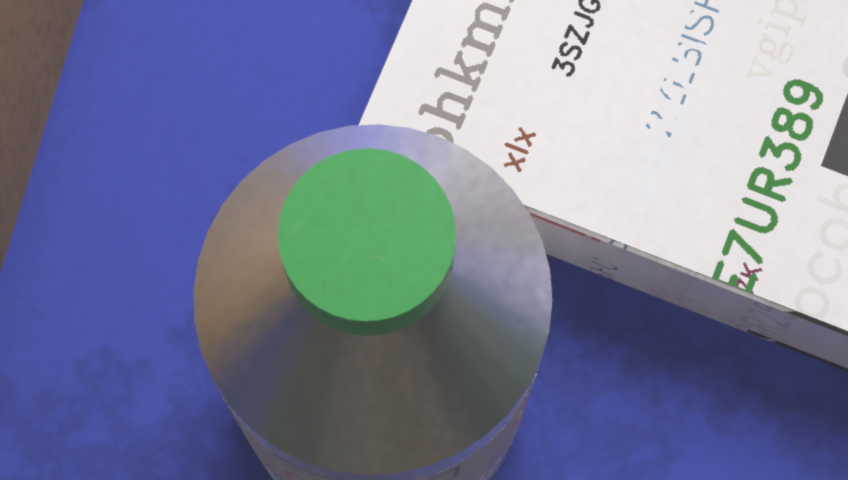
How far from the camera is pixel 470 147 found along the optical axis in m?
0.464

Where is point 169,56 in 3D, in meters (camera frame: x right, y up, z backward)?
(-0.066, 0.048, -0.504)

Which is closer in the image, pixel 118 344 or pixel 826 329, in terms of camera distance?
pixel 826 329

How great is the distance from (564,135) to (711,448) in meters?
0.087

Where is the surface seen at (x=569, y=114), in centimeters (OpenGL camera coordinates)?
(3.5, 3.0, -46.6)

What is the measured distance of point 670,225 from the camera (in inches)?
18.09

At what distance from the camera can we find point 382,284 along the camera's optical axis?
325mm

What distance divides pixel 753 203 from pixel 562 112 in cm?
5.0

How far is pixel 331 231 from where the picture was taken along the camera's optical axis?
327mm

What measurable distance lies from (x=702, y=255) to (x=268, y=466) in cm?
11.3

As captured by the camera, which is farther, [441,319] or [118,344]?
[118,344]

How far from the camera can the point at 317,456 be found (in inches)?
14.35

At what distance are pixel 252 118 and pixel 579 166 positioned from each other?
0.090m

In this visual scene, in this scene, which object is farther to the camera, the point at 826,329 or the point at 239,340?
the point at 826,329

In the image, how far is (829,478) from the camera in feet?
1.569

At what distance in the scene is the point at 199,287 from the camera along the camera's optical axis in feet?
1.222

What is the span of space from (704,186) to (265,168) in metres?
0.129

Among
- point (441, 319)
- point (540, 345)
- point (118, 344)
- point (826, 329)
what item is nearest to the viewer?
point (441, 319)

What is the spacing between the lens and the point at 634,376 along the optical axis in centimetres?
48.4

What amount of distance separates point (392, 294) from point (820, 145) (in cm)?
17.5

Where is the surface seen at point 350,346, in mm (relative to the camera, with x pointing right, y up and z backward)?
(-13, -19, -343)

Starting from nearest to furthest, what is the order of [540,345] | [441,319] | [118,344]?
1. [441,319]
2. [540,345]
3. [118,344]

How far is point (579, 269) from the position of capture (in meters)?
0.491
